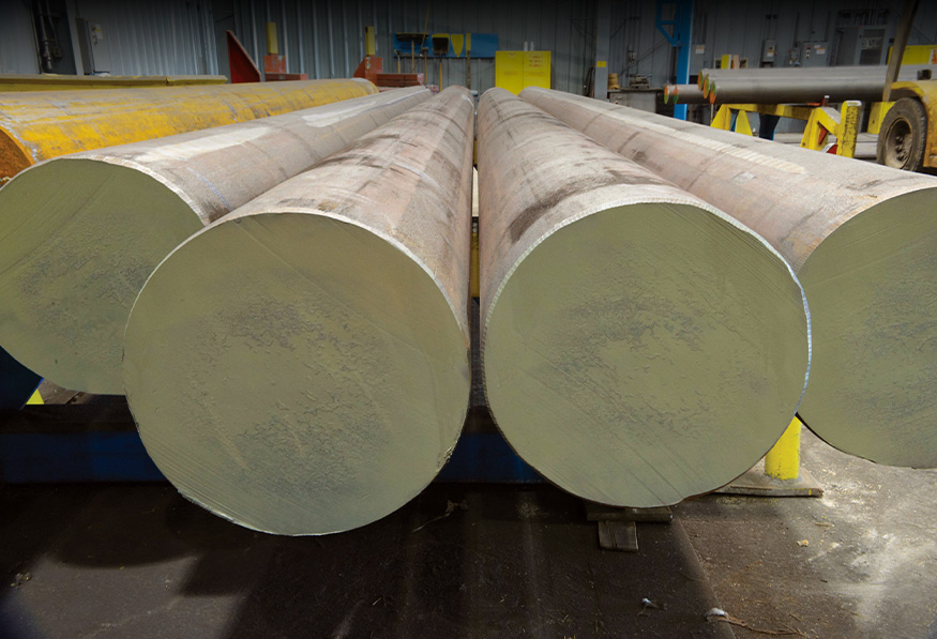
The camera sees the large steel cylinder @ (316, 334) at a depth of 1.4 metres.
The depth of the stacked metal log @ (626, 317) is 1.4 metres.
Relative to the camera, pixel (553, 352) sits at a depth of 1.4 metres.
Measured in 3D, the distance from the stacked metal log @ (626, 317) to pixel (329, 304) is 0.6 metres.
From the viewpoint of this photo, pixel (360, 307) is 1.4 metres away.
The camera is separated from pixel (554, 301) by 1.3 metres.
